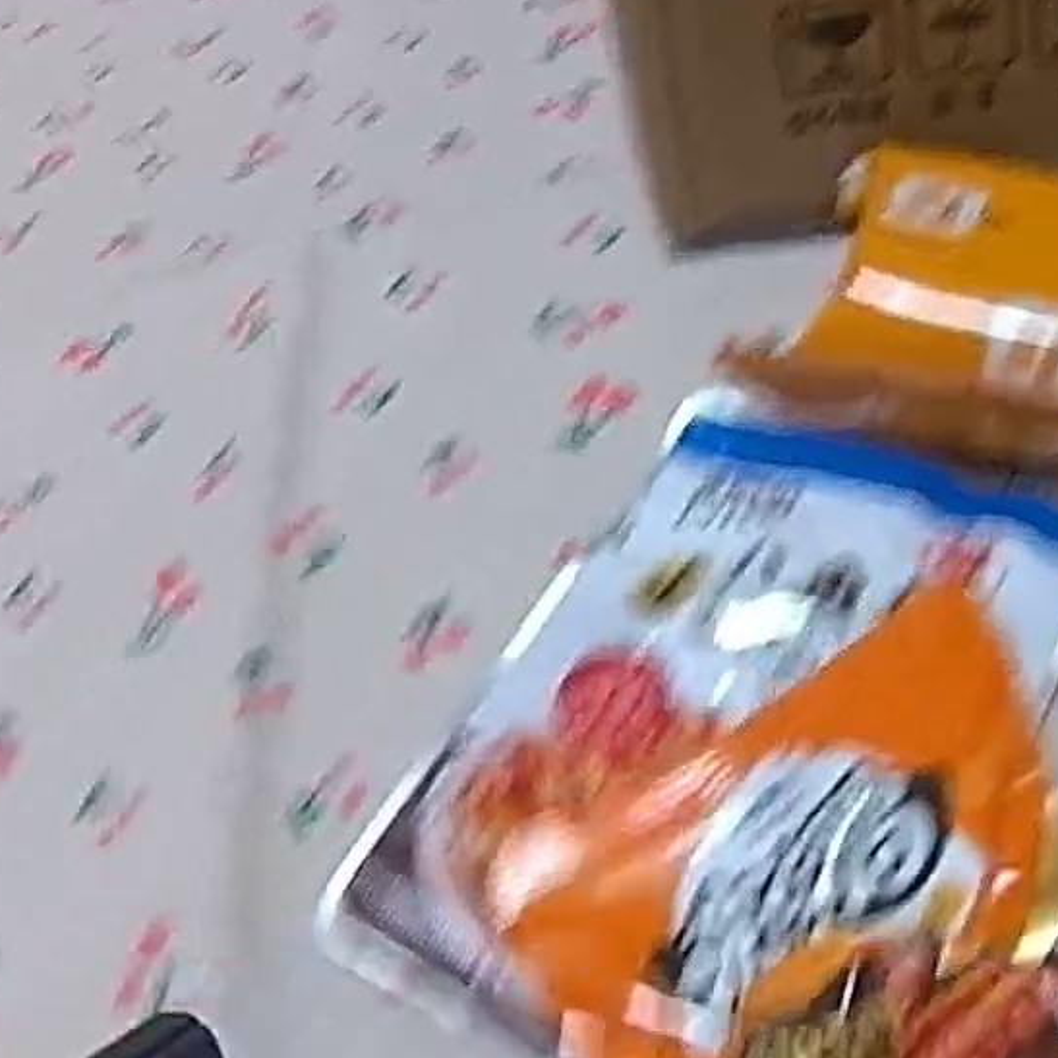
Would pushing the orange packet located at (751, 911) toward the orange chicken pouch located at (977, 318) send it rightward in this image? -> yes
To make the orange packet located at (751, 911)'s bounding box enclose the orange chicken pouch as well, do you extend it on the left or right side? -> right
